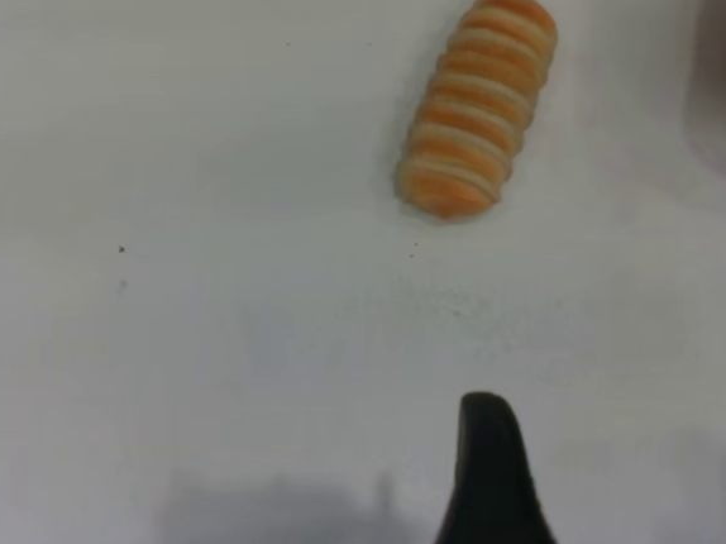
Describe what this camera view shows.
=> An orange-brown, ridged object that looks like a bread roll or pastry lies on a pale, mostly bare surface with a few dark specks. A dark gripper finger pokes in from the bottom edge. A blurry, brownish shape is partly visible at the upper right.
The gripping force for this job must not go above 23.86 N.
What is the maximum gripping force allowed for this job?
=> 23.86 N
Please determine how far apart point (462, 106) and point (299, 451) are. I need it in cm.
=> 21.4 centimetres
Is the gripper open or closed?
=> Can't tell; only one finger is clearly visible
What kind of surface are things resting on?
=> A plain, whitish flat surface
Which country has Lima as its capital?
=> Lima is the capital of Peru.
